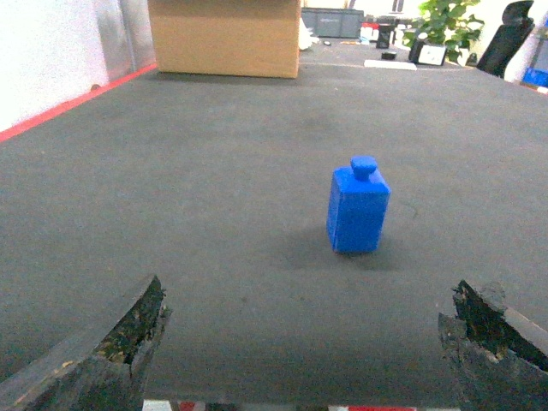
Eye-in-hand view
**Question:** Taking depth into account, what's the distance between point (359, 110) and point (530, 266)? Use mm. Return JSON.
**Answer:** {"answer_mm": 566}

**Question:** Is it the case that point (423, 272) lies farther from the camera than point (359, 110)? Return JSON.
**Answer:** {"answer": false}

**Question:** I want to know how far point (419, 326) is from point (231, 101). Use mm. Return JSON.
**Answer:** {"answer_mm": 715}

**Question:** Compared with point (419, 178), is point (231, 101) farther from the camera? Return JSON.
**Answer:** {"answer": true}

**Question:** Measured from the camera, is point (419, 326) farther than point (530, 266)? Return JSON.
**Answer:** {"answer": false}

